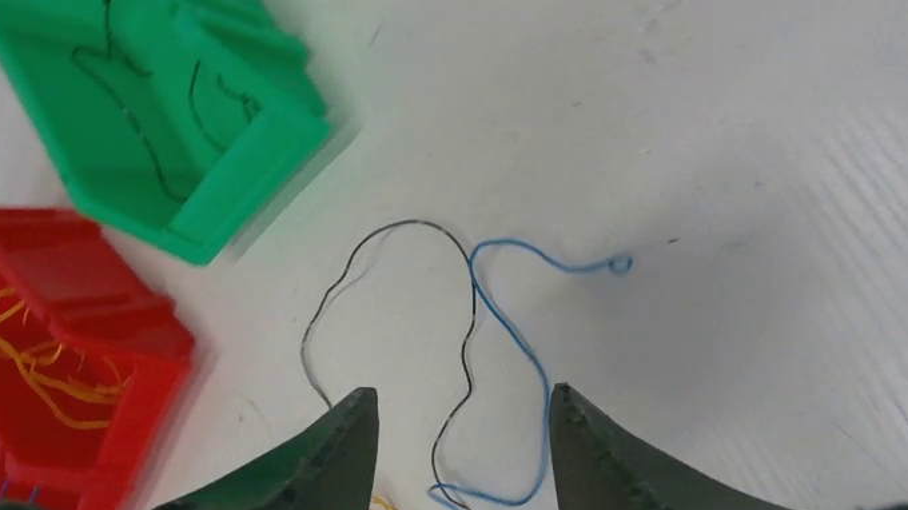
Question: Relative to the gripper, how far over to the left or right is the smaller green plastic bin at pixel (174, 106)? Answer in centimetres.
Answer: left by 17.7

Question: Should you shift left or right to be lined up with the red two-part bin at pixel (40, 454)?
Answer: left

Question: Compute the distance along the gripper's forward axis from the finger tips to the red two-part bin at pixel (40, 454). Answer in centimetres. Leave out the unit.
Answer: 8.7

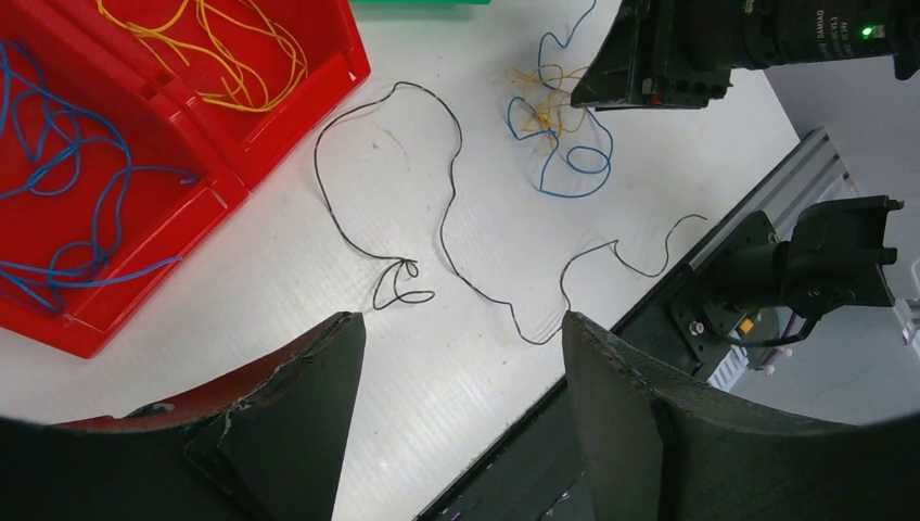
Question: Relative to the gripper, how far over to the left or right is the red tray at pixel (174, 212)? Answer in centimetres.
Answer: left by 15.4

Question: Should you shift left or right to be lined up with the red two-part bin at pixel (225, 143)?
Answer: left

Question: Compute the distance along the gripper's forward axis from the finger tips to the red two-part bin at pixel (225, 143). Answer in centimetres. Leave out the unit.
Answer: 12.8

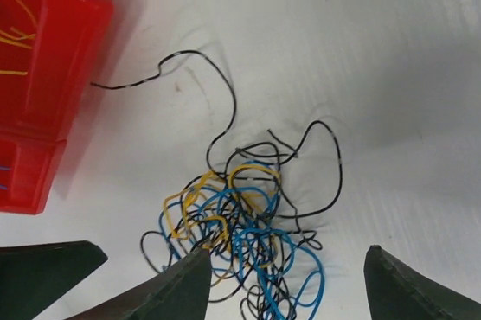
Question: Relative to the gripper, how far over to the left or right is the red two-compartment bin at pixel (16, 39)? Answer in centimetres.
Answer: left by 18.3

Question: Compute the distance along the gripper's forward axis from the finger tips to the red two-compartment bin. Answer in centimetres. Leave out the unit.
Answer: 16.5

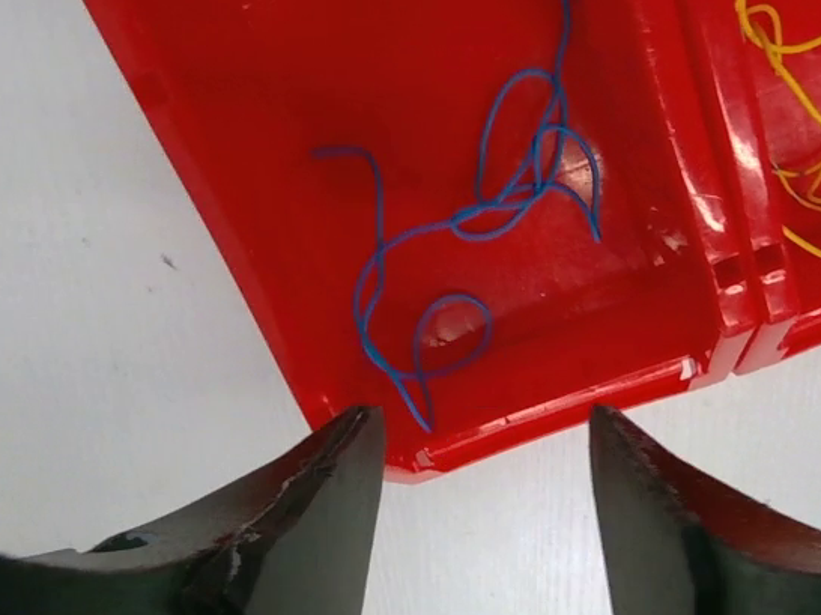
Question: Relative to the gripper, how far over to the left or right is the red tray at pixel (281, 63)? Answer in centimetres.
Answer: left by 6.7

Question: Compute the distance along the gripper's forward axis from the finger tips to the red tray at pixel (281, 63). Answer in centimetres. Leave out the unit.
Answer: 12.6

